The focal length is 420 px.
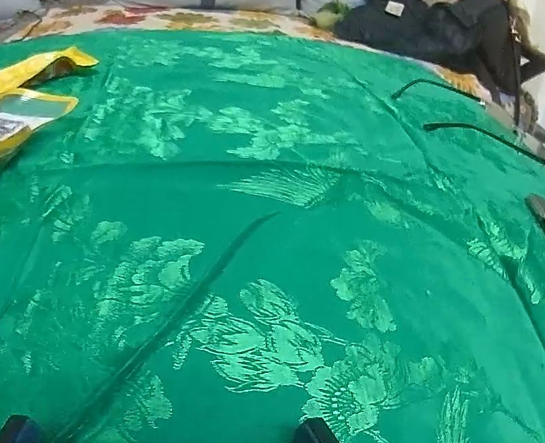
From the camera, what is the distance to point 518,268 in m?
0.220

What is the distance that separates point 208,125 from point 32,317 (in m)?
0.184

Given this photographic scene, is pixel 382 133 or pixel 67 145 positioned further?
pixel 382 133

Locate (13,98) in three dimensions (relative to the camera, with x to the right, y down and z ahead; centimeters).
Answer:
(-17.3, -9.7, 24.6)

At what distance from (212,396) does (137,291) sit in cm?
5.3

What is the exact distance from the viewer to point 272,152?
10.22 inches

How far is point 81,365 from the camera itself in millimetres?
122

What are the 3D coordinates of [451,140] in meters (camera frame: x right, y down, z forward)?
(0.168, -0.080, 0.357)

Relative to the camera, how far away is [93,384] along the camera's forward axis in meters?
0.118

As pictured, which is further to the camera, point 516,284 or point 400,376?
point 516,284

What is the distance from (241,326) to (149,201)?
86 mm

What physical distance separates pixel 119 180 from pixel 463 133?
33.3cm

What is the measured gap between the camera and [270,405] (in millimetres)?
126

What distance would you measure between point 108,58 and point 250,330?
0.364 m

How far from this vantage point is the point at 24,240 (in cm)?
16.4

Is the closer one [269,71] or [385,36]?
[269,71]

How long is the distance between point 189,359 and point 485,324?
0.458 ft

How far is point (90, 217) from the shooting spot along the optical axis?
184mm

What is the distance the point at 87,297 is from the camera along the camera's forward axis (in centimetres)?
14.6

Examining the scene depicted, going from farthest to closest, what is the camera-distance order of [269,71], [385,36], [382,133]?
[385,36]
[269,71]
[382,133]

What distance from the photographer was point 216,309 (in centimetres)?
15.3

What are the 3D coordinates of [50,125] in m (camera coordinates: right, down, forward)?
(-0.147, -0.073, 0.256)

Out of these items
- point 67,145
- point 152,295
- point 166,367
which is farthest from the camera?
point 67,145
